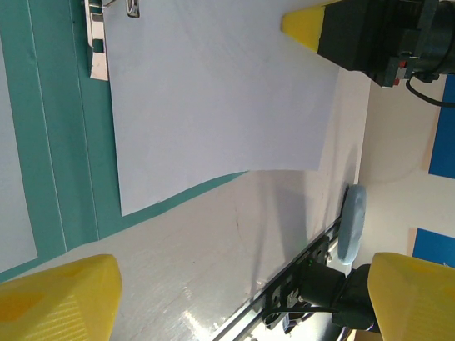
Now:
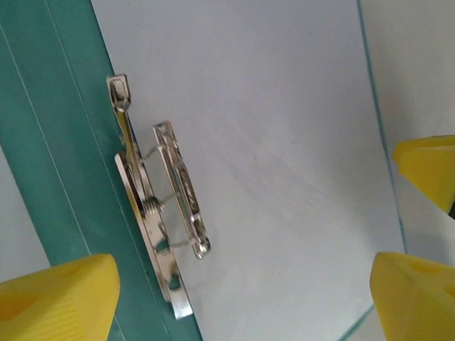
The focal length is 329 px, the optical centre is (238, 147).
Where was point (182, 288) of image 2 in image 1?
[103, 53]
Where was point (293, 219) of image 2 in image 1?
[206, 54]
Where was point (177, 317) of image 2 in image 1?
[92, 77]
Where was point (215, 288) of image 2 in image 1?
[131, 71]
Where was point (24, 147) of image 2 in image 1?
out of view
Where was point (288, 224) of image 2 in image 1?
[201, 56]
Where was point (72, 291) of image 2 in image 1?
on the gripper
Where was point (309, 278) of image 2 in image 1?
[208, 113]
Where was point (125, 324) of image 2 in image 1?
[43, 55]
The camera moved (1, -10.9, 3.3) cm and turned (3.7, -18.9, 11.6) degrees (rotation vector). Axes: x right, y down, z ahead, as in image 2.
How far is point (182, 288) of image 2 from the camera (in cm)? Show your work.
Match in image 1: (103, 53)
Lens distortion: small
With the camera's turn undone = (103, 53) rotated by (-3.7, 18.9, -11.6) degrees = (206, 98)
Parallax in y = 98 - 288 = -190 px
Pixels from centre = 98 - 147 = -49 px
Depth = (focal length × move down - pixels from centre × move ahead) / parallax = (329 × (-10.9) - (-49) × 3.3) / (-190) = (-3586.1 - (-161.7)) / (-190) = -3424.4 / (-190) = 18.0 cm
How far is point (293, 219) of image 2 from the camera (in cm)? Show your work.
Match in image 1: (206, 54)
Lens distortion: small
With the camera's turn undone = (206, 54) rotated by (-3.7, 18.9, -11.6) degrees = (299, 73)
Parallax in y = 73 - 219 = -146 px
Pixels from centre = 73 - 147 = -74 px
Depth = (focal length × move down - pixels from centre × move ahead) / parallax = (329 × (-10.9) - (-74) × 3.3) / (-146) = (-3586.1 - (-244.2)) / (-146) = -3341.9 / (-146) = 22.9 cm
